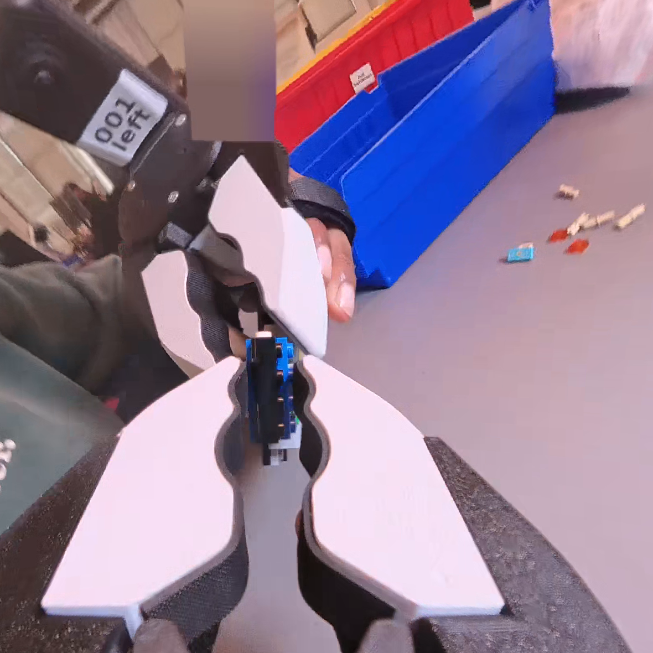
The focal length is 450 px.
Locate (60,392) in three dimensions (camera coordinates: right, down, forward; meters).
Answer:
(-0.212, 0.054, 0.325)

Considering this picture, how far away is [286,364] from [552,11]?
1.698 feet

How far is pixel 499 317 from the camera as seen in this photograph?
29.5 centimetres

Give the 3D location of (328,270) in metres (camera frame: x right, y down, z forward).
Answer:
(-0.001, -0.023, 0.211)

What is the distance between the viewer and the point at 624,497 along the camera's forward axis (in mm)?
175

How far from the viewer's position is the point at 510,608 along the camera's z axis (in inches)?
2.42

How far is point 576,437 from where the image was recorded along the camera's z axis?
205 mm

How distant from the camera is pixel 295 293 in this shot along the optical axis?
0.158 metres

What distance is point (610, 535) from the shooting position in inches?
6.55

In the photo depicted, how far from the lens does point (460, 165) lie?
42.5 centimetres

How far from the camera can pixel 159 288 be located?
195 mm

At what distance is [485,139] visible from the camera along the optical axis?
0.439 m

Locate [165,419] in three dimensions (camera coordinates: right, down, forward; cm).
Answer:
(-3.7, 2.1, 9.4)
